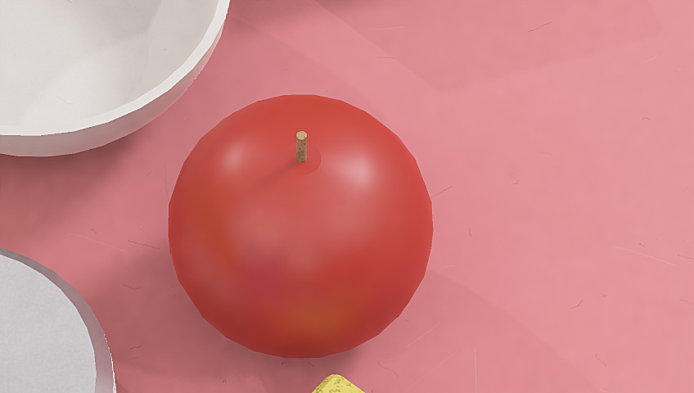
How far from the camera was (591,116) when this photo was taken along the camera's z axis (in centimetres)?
60.8

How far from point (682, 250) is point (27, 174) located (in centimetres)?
18.5

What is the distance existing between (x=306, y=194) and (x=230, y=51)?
112 millimetres

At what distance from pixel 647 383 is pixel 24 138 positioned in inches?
7.01

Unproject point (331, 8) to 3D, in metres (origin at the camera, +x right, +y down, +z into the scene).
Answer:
(-0.005, -0.056, 0.627)

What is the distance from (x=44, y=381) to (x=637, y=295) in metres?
0.166

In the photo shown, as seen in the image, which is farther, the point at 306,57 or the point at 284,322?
the point at 306,57

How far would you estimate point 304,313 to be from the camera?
521mm

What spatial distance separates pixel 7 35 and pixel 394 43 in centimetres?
11.3

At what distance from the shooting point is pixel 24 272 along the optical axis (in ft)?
1.755

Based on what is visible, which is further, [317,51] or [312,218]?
[317,51]

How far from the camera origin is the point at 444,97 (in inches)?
24.05

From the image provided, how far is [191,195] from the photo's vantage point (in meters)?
0.528

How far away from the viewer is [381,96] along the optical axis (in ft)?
2.003

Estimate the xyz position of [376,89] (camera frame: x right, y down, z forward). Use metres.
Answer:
(0.009, -0.031, 0.612)

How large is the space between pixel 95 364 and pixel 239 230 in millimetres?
49

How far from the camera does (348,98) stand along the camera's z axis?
610mm

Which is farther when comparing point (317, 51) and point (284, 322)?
point (317, 51)

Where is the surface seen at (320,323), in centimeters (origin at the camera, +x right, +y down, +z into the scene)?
(-0.7, 3.2, 52.4)

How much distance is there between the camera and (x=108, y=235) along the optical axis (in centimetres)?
58.3

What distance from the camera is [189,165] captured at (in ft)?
1.761
